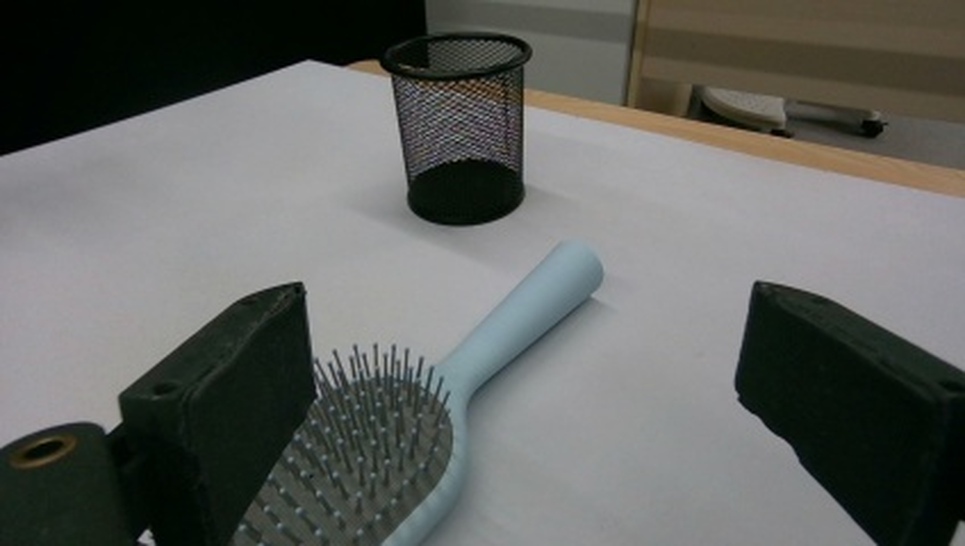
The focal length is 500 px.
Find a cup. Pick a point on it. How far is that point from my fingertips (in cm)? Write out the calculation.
Where the fingertips would meet: pixel (520, 301), depth ≈ 11.2 cm
Cup: pixel (456, 158), depth ≈ 29.6 cm
Ahead = object depth − fingertip depth = 29.6 − 11.2 = 18.4 cm
Right of the fingertips ≈ -2.4 cm
Down from the fingertips ≈ -7.5 cm
Straight-line distance = √(ahead² + right² + down²) = √(18.4² + (-2.4)² + (-7.5)²) = 20.0 cm
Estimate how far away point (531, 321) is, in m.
0.226
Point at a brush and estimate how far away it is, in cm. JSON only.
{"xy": [363, 483], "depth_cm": 16.3}
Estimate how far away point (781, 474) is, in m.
0.179
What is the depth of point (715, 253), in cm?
28.4
